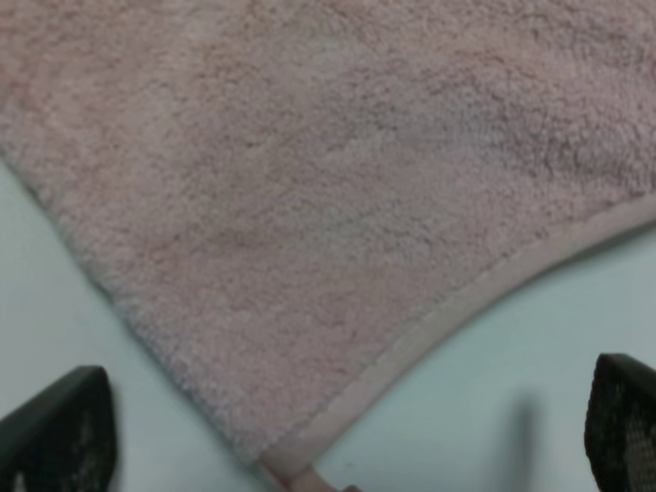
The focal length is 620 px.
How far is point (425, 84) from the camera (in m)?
0.121
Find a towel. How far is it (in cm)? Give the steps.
Position in the image: (338, 185)
Opposite edges: (66, 237), (607, 237)
Span in pixels = 607 - 66 = 541 px
Actual span ~ 10.4 cm
Distance = focal length * actual span / span in pixels = 620 * 10.4 / 541 = 11.9 cm
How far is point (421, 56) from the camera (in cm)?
12.1
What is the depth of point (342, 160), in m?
0.120
